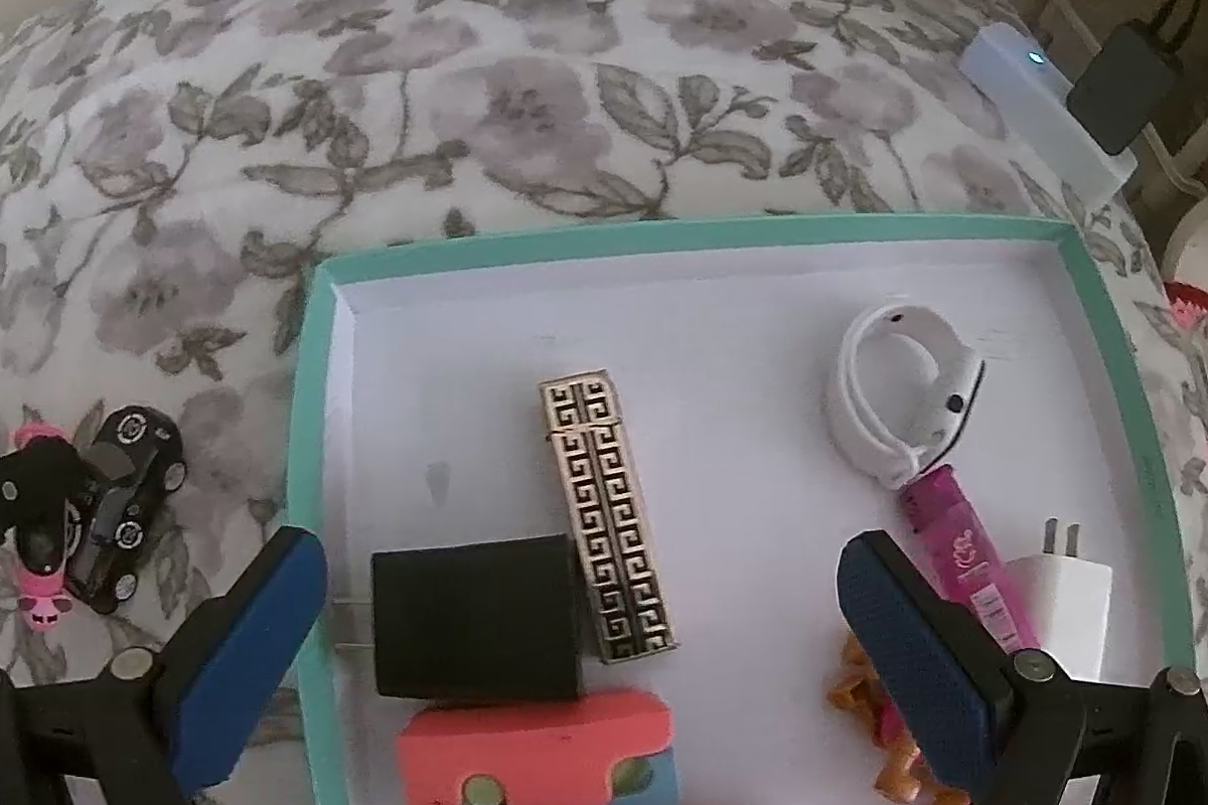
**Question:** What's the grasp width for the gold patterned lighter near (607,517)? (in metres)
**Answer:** It measures about 0.020 m.

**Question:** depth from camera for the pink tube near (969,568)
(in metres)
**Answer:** Looks like 0.148 m.

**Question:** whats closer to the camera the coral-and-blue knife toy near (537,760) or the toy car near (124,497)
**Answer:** It's the coral-and-blue knife toy.

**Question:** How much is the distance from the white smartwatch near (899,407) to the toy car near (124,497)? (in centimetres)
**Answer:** roughly 25.7 cm

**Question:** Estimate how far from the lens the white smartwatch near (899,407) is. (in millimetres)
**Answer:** The white smartwatch near (899,407) sits about 190 mm away.

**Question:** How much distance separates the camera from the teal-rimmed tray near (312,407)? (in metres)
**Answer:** About 0.164 m from the camera.

